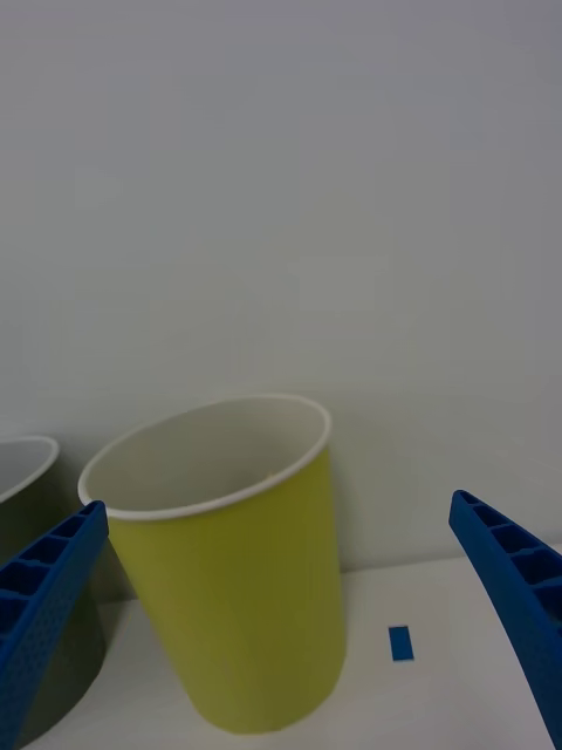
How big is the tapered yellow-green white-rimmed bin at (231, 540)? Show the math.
Actual size ≈ 28.1 cm
Opposite edges: (181, 414), (332, 689)
Size in pixels = sqrt((332 - 181)^2 + (689 - 414)^2) = 314 px
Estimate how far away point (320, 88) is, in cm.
38.8
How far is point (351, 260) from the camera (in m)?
0.430
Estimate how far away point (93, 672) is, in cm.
45.7
